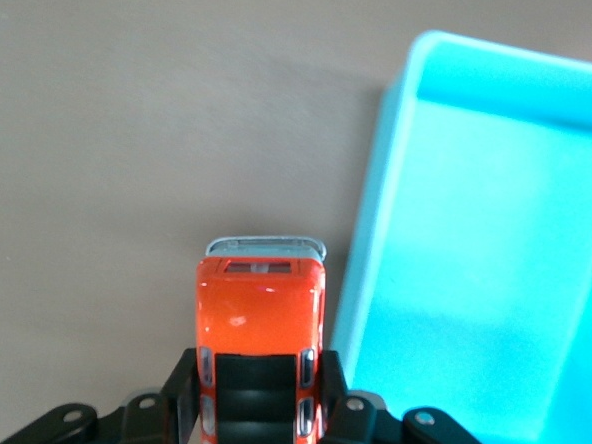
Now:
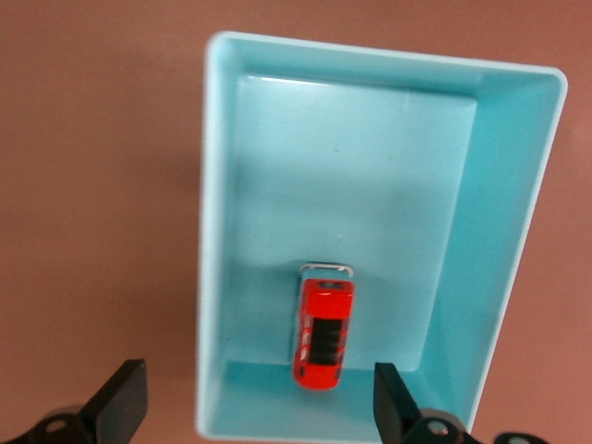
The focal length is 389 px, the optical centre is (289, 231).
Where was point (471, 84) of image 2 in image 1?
out of view
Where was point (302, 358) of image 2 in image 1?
hidden
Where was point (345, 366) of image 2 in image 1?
hidden
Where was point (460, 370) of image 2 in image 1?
out of view
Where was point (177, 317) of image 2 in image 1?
hidden
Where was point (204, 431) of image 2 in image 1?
out of view
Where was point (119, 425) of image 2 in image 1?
on the gripper
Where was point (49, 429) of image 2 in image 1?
on the gripper
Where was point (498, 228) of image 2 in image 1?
out of view
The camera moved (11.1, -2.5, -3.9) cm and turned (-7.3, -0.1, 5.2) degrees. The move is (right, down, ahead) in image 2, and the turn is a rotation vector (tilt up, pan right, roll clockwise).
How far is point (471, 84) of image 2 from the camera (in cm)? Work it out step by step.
Same point in image 1: out of view, so can't triangulate
Depth ≈ 31.2 cm
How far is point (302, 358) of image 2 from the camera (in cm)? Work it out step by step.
Same point in image 1: hidden, so can't triangulate
Depth ≈ 36.1 cm
